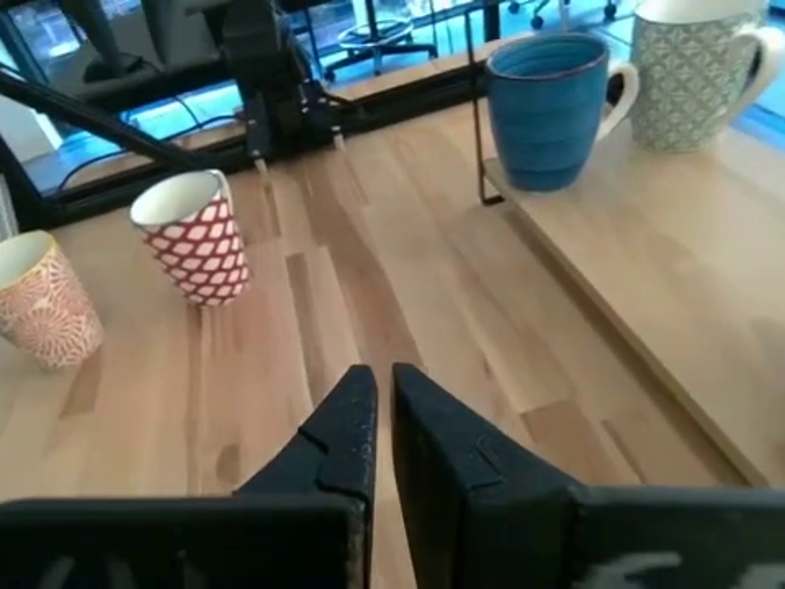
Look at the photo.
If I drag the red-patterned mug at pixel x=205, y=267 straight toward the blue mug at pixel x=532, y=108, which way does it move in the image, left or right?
Right

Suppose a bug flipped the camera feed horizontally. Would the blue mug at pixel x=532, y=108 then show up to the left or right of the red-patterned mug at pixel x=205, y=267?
Left

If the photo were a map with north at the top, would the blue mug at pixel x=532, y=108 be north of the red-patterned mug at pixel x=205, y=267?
Yes

